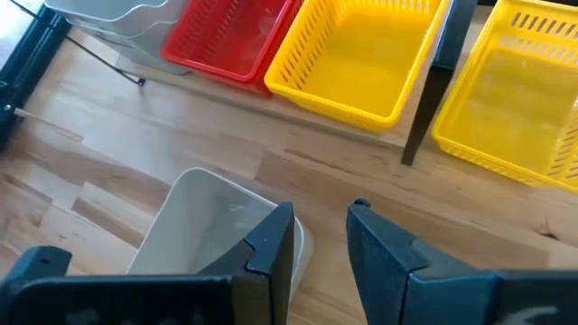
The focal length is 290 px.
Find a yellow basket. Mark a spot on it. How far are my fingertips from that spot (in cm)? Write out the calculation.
Where the fingertips would meet: at (323, 213), depth ~ 10.9 cm
Yellow basket: at (349, 60), depth ~ 30.1 cm
Forward = object depth - fingertip depth = 30.1 - 10.9 = 19.2 cm
Right of the fingertips ~ 4.6 cm
Down from the fingertips ~ -12.5 cm
Straight-line distance = sqrt(forward**2 + right**2 + down**2) = sqrt(19.2**2 + 4.6**2 + (-12.5)**2) = 23.4 cm
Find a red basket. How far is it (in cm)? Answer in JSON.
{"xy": [228, 34], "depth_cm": 34.8}
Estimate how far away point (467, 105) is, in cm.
30.0
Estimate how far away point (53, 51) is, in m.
0.52
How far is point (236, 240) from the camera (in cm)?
32.9
